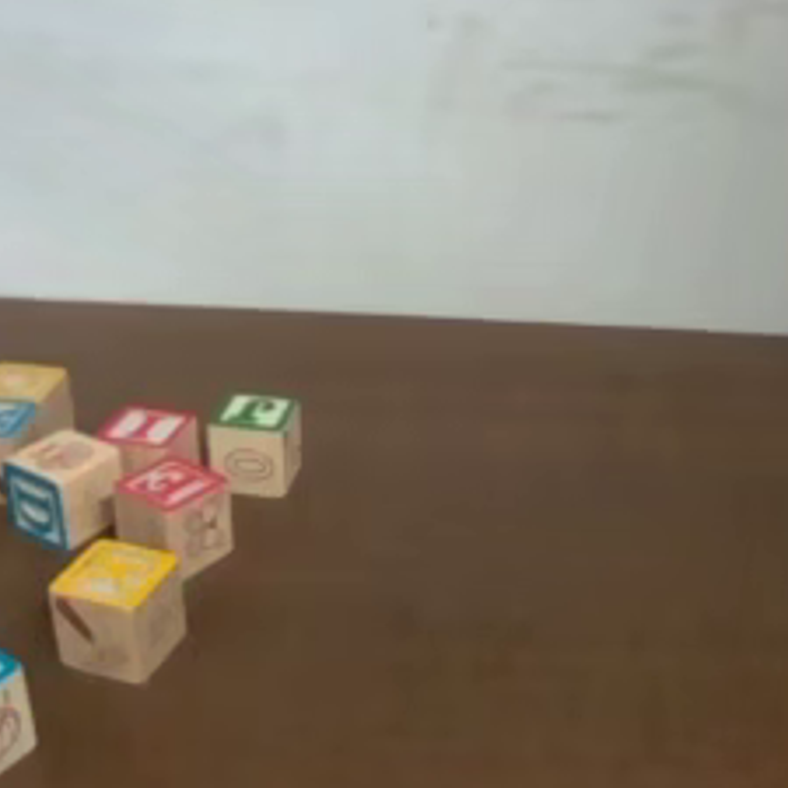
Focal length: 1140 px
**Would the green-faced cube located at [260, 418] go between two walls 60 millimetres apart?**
Yes.

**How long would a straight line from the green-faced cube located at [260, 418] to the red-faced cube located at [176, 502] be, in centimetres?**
Around 6.7 centimetres.

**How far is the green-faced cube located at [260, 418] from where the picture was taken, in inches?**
17.7 inches.

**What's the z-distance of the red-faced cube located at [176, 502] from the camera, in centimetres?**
It's 39.4 centimetres away.

